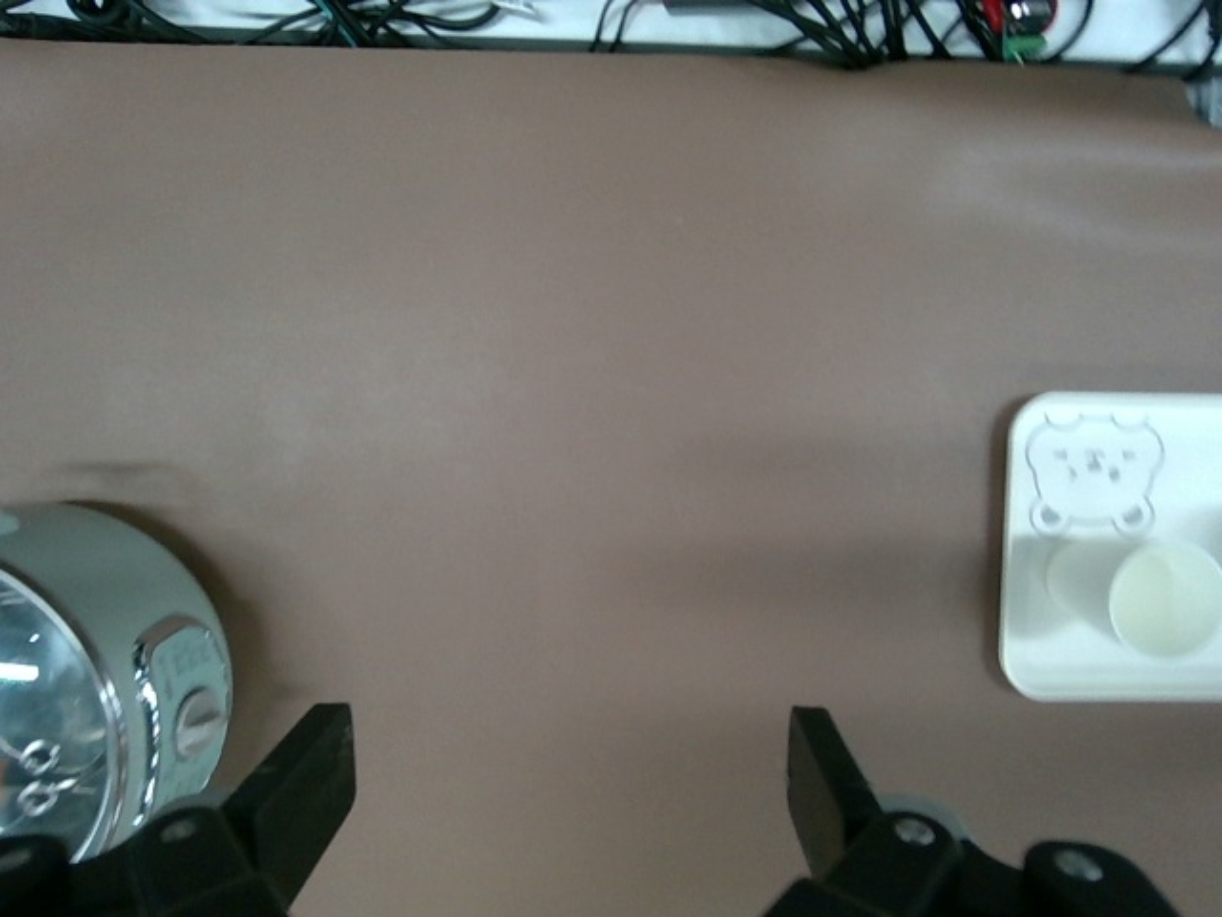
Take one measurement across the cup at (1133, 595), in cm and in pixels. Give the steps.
Real size ≈ 6.3 cm
Edge pixels: (1132, 647), (1135, 546)
Size in pixels = √((1135 - 1132)² + (647 - 546)²) = 101 px
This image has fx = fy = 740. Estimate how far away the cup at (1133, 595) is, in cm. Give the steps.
Depth = focal length × real size / size in pixels = 740 × 6.3 / 101 = 46.2 cm
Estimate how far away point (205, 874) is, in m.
0.097
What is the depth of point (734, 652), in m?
0.537
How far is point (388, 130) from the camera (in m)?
0.511
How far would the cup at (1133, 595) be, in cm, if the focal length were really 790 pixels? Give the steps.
Depth = focal length × real size / size in pixels = 790 × 6.3 / 101 = 49.3 cm
